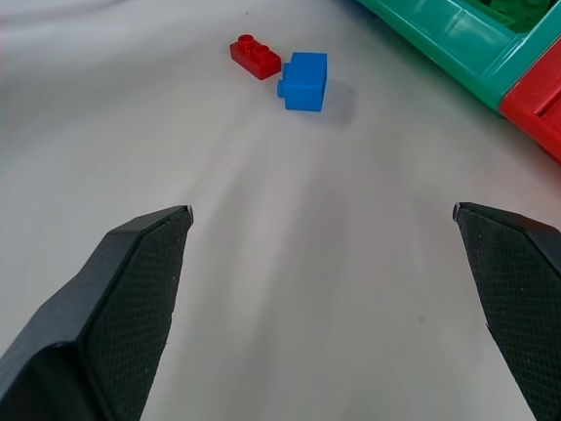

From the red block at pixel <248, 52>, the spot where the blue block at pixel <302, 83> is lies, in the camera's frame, 3.3 centimeters to the right, 2.7 centimeters down and 3.2 centimeters back.
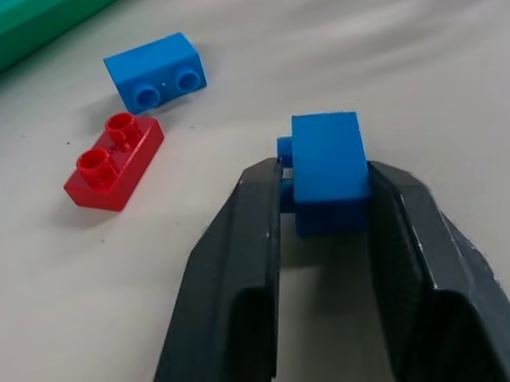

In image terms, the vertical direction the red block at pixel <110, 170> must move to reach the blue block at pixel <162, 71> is up.
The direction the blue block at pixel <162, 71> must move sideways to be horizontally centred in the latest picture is right.
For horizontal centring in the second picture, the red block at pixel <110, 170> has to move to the right.
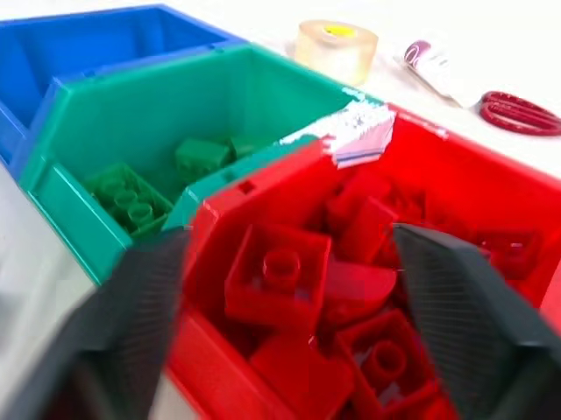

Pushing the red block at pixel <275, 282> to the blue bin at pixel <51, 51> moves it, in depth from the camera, farther
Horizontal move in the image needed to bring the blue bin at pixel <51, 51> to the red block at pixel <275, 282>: right.
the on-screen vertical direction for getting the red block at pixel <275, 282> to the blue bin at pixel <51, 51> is up
